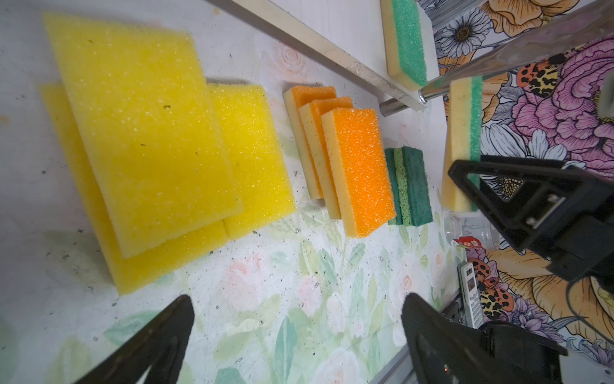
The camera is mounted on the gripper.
The maximum extent of the orange sponge seen at (350, 125) is roughly 11 cm.
The top green sponge seen at (406, 63) is at a depth of 26 cm.
